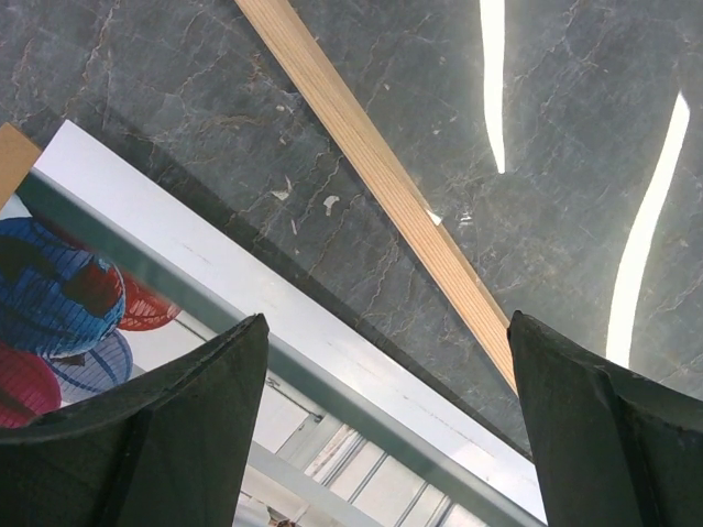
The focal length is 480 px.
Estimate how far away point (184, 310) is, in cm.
23.3
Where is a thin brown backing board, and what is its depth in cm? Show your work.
Pixel: (366, 147)
Edge pixels: (374, 194), (405, 172)
Size in the image = √((405 - 374)² + (194 - 172)²) = 38 px
Physical size ≈ 2.0 cm
Depth = focal length · physical size / size in the image = 480 · 2.0 / 38 = 25.3 cm
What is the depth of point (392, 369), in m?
0.26
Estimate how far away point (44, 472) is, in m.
0.05
